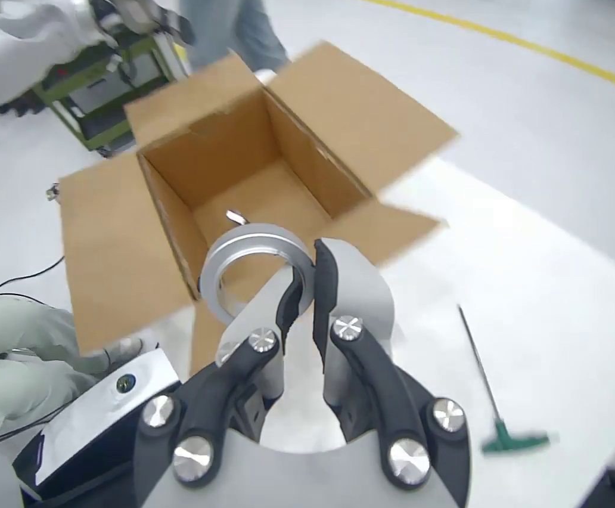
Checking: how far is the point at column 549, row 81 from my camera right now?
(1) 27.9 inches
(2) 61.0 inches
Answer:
2
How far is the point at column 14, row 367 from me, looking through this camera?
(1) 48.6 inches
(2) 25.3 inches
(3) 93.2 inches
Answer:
2
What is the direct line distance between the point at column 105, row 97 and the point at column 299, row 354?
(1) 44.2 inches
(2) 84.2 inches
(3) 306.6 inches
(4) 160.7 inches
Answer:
2
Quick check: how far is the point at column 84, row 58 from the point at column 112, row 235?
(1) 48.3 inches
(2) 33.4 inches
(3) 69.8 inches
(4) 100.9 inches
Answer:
3
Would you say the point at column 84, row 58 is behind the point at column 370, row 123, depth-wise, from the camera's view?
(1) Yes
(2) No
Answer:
1
